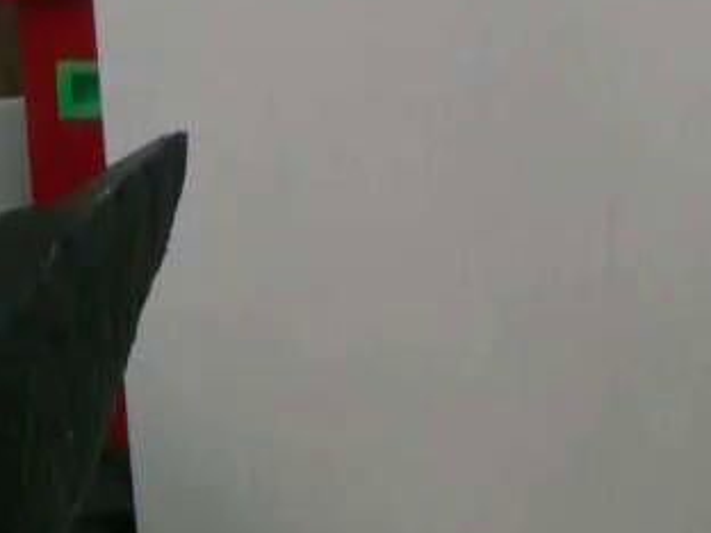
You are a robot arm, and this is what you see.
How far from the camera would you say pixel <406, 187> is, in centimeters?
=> 47.9
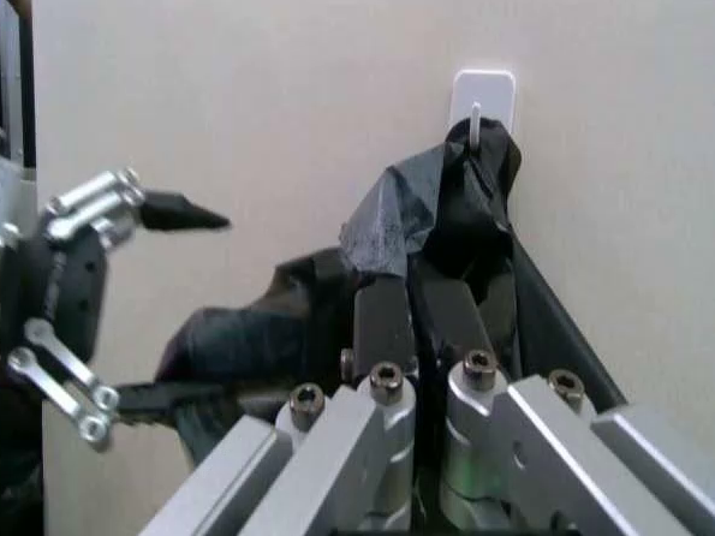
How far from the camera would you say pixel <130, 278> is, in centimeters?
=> 50.9
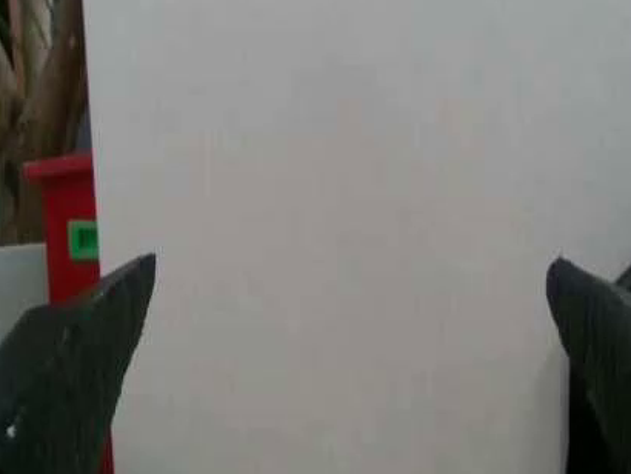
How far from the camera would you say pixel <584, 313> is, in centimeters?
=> 11.0
